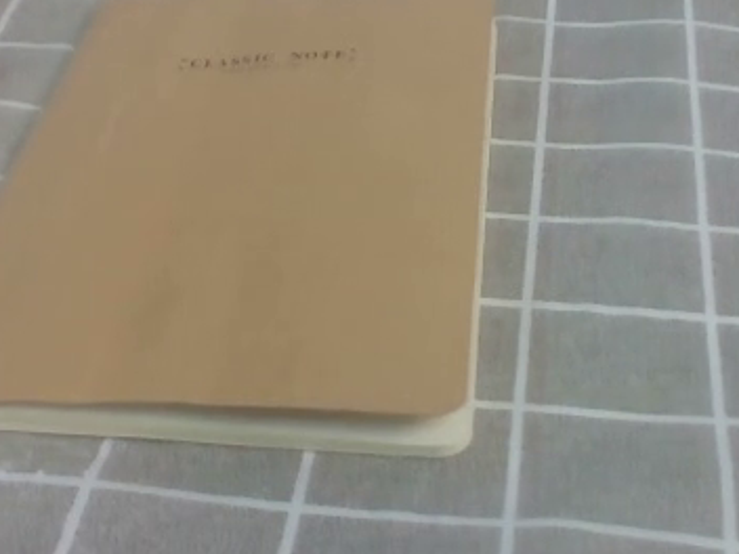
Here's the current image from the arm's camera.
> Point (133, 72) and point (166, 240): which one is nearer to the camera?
point (166, 240)
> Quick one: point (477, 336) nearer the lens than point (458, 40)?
Yes
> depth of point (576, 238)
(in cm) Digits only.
36.1
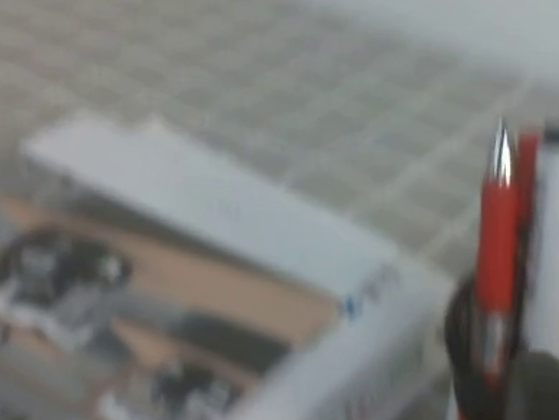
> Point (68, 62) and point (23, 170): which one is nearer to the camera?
point (23, 170)
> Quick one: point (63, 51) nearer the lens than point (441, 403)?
No
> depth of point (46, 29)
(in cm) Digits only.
68.6
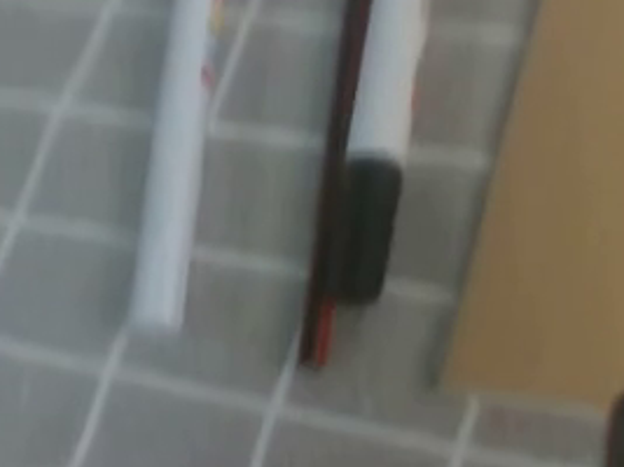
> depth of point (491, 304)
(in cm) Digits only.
35.2
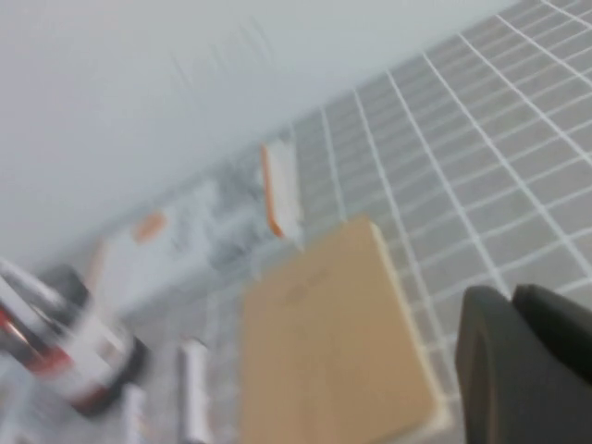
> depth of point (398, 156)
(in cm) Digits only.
55.2
